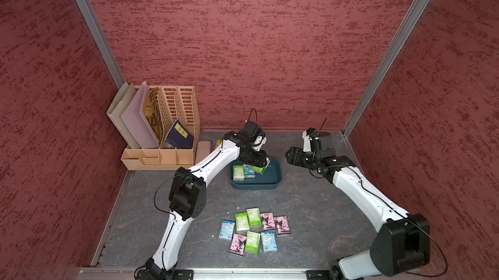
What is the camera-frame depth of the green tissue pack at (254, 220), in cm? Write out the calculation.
Edge pixels: (252, 208), (256, 232)
True span ≈ 9.7 cm
Span in pixels = √((256 − 252)² + (232 − 208)²) = 24 px
Focal length ≈ 210 px
Depth = focal length × true span / span in pixels = 210 × 9.7 / 24 = 84.9 cm
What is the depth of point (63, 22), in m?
0.697
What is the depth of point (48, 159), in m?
0.637
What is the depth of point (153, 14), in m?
0.800
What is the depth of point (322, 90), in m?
1.059
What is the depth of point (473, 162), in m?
0.606
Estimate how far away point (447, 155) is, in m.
0.680
